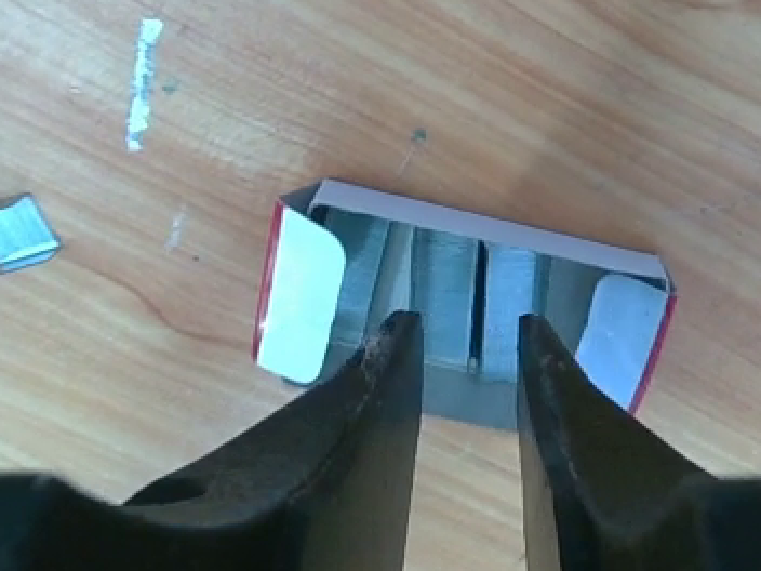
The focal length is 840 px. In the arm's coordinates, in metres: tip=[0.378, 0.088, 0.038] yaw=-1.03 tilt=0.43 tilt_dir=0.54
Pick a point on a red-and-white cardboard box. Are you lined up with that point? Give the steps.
Red-and-white cardboard box: at (359, 256)
Where the gripper would land: (470, 285)
Gap right in the image ≈ -0.021 m
Gap up in the image ≈ 0.007 m
Image right, in the arm's axes = (cos(yaw), sin(yaw)) = (cos(-1.03), sin(-1.03)) = (0.515, -0.857)
Image up, in the arm's axes = (-sin(yaw), cos(yaw)) = (0.857, 0.515)
Move = gap right × image right + gap up × image up = -0.021 × (0.515, -0.857) + 0.007 × (0.857, 0.515) = (-0.005, 0.022) m
Target = tip + move = (0.378, 0.088) + (-0.005, 0.022) = (0.373, 0.110) m
Distance to move = √((-0.005)² + 0.022²) = 0.023 m
Lined up (within 0.02 m)? 0.023 ≥ 0.02, so no
